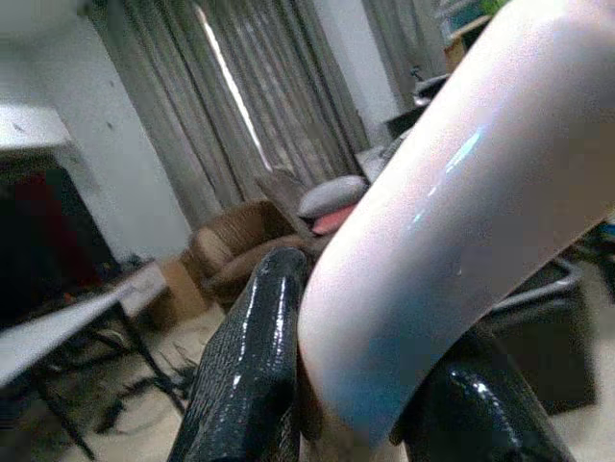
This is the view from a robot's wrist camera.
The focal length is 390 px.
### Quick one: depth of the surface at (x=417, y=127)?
around 6.4 cm

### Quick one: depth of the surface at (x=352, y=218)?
around 6.6 cm

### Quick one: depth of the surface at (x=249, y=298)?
around 7.2 cm

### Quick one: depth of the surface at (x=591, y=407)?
around 92.4 cm

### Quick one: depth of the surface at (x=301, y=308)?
around 6.9 cm

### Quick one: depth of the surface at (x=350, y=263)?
around 6.1 cm

